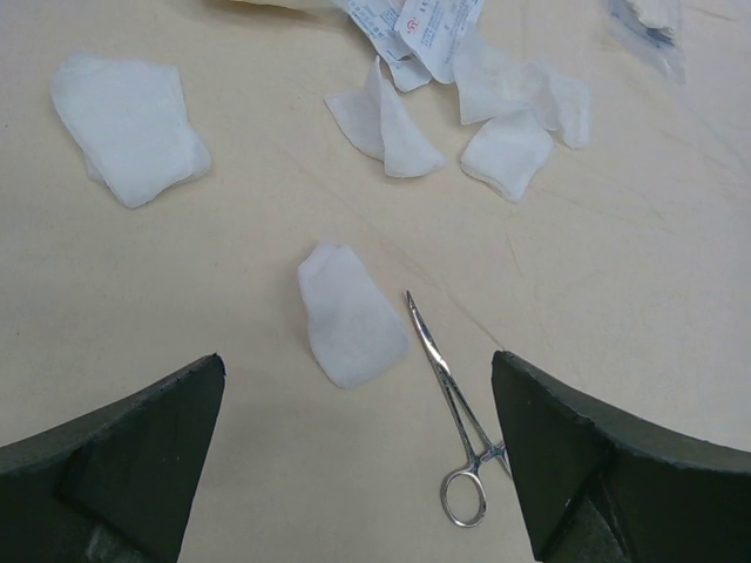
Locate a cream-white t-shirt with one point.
I can't answer that: there isn't a cream-white t-shirt in the photo.
